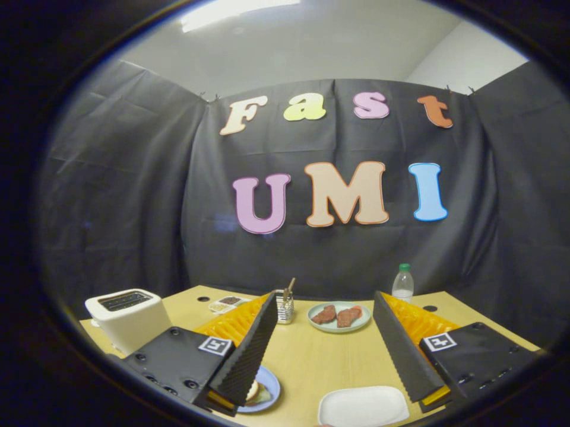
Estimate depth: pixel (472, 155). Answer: Approximately 60 cm
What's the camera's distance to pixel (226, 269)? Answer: Approximately 96 cm
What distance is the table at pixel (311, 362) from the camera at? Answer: Approximately 32 cm
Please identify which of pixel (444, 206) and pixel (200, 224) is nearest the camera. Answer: Pixel (444, 206)
